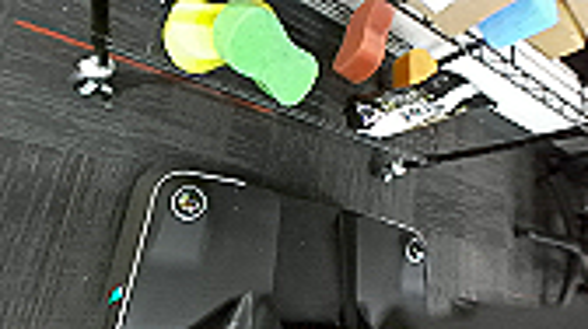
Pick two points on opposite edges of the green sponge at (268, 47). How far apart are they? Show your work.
True size ≈ 10.0 cm
Edges: (245, 71), (285, 31)
Size in the image = √((285 - 245)² + (71 - 31)²) = 57 px
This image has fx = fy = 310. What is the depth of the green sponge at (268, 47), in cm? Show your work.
Distance from the camera = focal length · true size / size in the image = 310 · 10.0 / 57 = 54.4 cm
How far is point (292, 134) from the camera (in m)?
0.968
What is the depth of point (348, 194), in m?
1.045
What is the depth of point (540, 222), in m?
1.628
